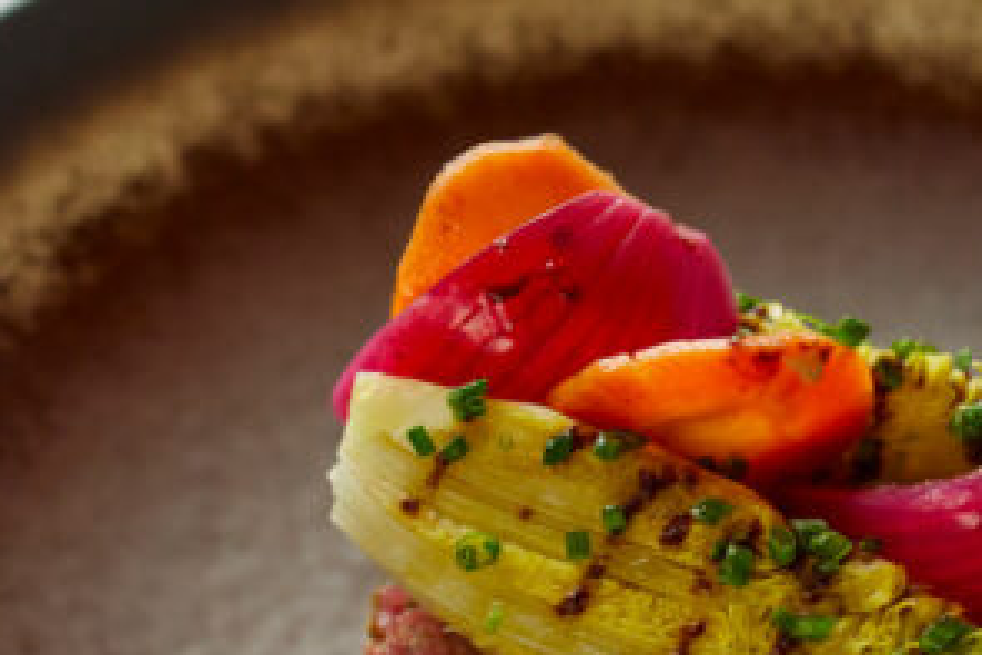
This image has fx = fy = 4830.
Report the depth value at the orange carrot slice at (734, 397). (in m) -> In camera coordinates, the orange carrot slice at (734, 397) has a depth of 0.575 m.
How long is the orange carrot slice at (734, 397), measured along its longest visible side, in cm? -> The longest visible dimension of the orange carrot slice at (734, 397) is 3.9 cm.
